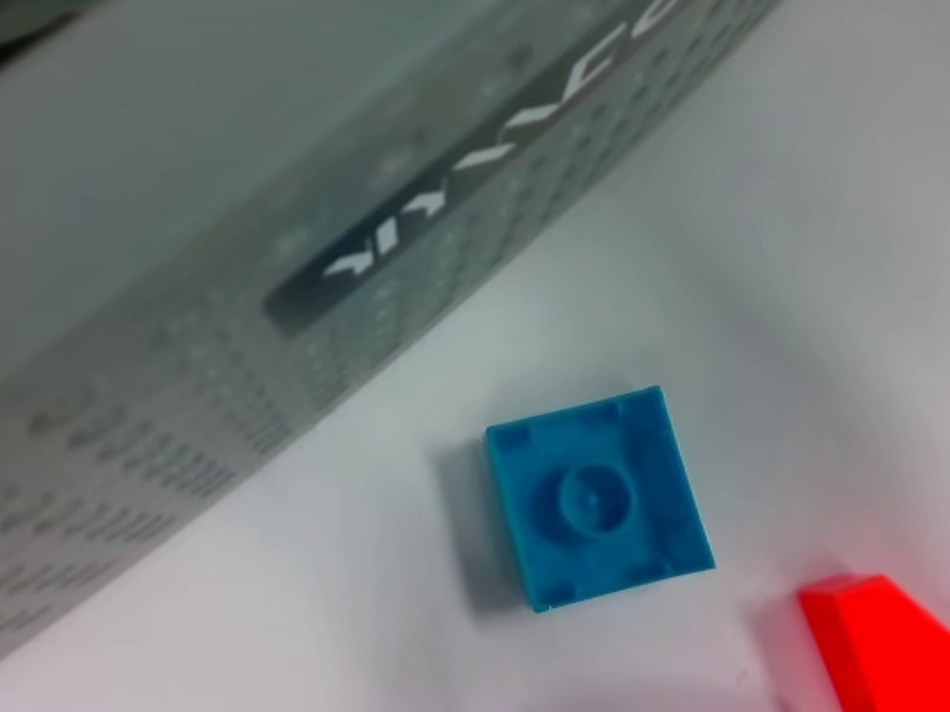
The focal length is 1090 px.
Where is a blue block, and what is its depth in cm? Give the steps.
Location: (598, 500)
Edge pixels: (506, 522), (686, 475)
Span in pixels = √((686 − 506)² + (522 − 475)²) = 186 px
Actual span ≈ 3.1 cm
Depth = focal length × actual span / span in pixels = 1090 × 3.1 / 186 = 18.2 cm
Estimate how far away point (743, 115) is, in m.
0.209
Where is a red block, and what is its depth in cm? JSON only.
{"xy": [893, 641], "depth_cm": 17.7}
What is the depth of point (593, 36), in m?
0.095
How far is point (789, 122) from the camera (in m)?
0.209
